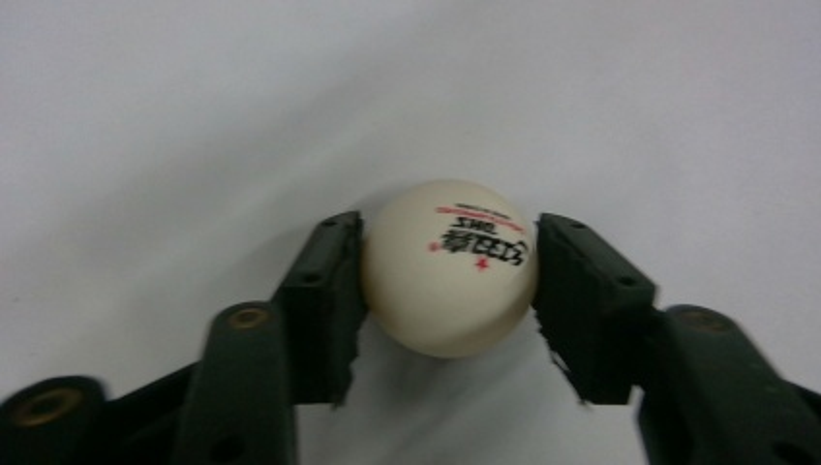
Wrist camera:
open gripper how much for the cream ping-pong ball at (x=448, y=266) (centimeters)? 3.4 centimeters
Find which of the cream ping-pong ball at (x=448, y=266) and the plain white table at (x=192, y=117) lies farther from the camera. The plain white table
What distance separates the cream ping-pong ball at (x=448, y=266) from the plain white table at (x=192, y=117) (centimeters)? 9.1 centimeters
